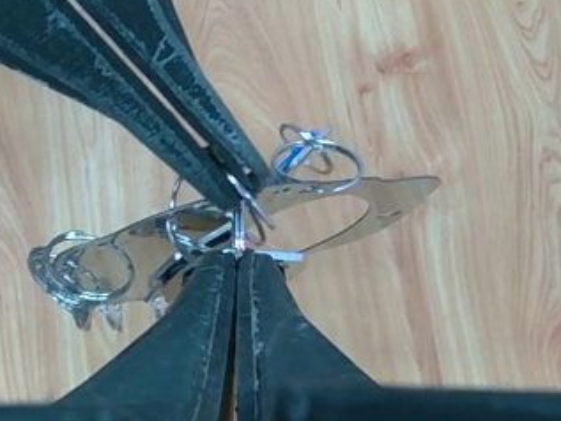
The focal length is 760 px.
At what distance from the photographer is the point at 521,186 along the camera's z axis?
1.624 ft

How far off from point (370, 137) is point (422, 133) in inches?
1.34

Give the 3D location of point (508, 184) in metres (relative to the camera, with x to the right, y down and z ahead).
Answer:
(0.145, -0.017, 0.494)

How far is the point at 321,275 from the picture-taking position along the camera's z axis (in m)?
0.464

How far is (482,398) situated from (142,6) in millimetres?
101

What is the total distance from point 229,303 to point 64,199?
0.356m

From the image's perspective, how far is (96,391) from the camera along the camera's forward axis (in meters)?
0.083

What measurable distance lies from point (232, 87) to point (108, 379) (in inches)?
15.91

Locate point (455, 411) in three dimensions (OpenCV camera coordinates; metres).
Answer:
(0.008, 0.009, 0.035)

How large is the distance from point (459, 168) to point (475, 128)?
0.100ft

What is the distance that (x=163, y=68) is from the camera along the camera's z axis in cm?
12.7

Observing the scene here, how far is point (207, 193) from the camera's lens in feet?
0.474

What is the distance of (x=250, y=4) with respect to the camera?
0.493 m

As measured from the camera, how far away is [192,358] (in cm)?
9.2

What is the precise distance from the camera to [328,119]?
1.590 feet

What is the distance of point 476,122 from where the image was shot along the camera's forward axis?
500 millimetres

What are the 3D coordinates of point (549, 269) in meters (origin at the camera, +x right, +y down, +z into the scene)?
(0.167, 0.037, 0.487)

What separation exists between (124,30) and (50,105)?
0.359m
